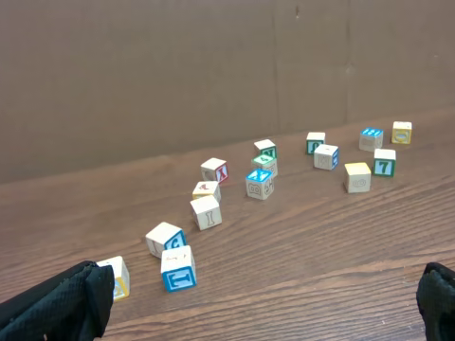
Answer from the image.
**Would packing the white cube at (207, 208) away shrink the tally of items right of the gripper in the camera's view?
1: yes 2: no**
2

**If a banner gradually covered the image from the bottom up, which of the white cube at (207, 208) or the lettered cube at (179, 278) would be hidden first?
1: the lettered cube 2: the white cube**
1

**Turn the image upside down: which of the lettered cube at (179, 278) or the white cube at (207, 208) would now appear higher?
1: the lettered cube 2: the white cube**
1

